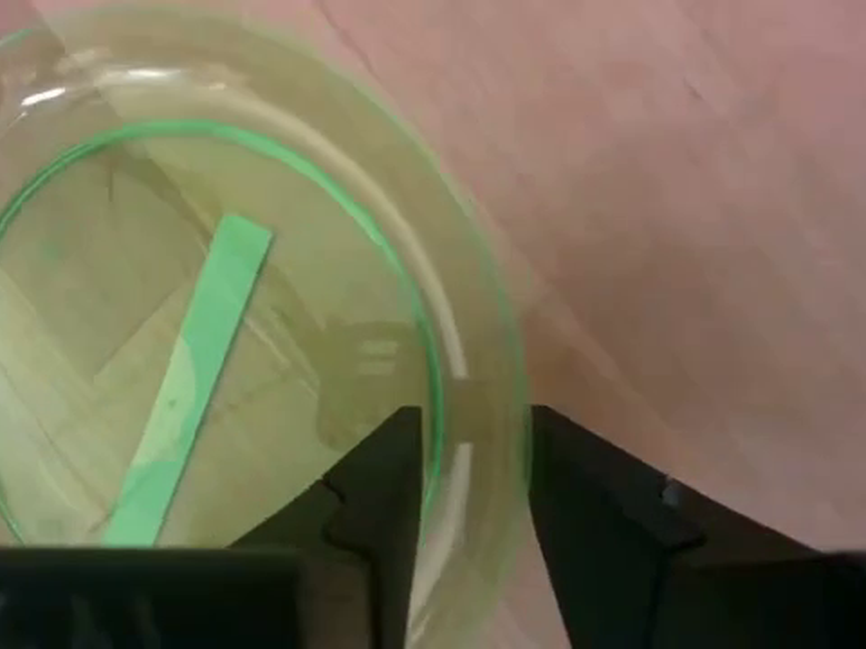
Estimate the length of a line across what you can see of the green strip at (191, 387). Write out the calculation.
Real size ~ 1.2 cm
Edge pixels: (164, 377), (212, 395)
Size in pixels = sqrt((212 - 164)**2 + (395 - 377)**2) = 51 px
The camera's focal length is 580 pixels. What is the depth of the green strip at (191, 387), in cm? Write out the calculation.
Distance = focal length * real size / size in pixels = 580 * 1.2 / 51 = 13.6 cm
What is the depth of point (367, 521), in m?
0.062
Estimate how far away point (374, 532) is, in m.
0.060
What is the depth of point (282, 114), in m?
0.121
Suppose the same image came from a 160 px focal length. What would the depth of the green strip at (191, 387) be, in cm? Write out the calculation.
Distance = focal length * real size / size in pixels = 160 * 1.2 / 51 = 3.8 cm
